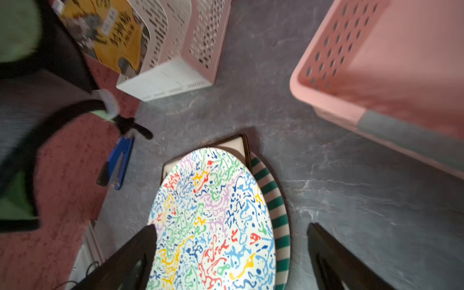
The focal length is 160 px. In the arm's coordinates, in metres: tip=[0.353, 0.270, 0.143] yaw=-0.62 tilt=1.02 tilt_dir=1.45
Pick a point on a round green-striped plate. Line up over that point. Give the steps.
Round green-striped plate: pixel (263, 176)
Where the gripper would land: (298, 223)
Error right in the image ~ -0.036 m
Error up in the image ~ 0.054 m
Image right, in the arm's axes = (cos(yaw), sin(yaw)) = (cos(-0.62), sin(-0.62)) = (0.814, -0.581)
Image up, in the arm's axes = (-sin(yaw), cos(yaw)) = (0.581, 0.814)
Move = error right * image right + error up * image up = -0.036 * (0.814, -0.581) + 0.054 * (0.581, 0.814) = (0.002, 0.065) m
New position = tip + move = (0.353, 0.270) + (0.002, 0.065) = (0.355, 0.335) m
Distance to move = sqrt(0.002**2 + 0.065**2) = 0.065 m
Lined up before the move (within 0.02 m)? 0.065 >= 0.02, so no
